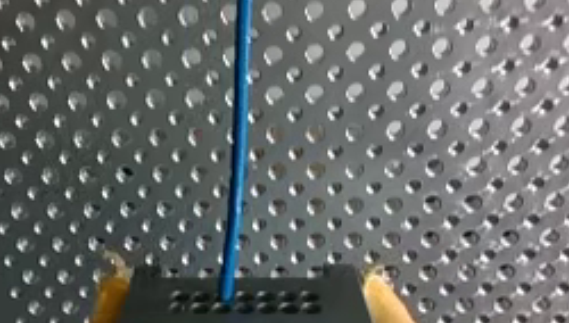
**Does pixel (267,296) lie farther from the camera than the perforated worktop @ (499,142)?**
no

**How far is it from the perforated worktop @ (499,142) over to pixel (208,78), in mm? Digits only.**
150

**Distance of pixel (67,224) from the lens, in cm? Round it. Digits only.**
36

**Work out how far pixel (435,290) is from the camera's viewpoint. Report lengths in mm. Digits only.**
377

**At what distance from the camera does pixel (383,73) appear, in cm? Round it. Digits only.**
34

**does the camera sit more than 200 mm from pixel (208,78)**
yes

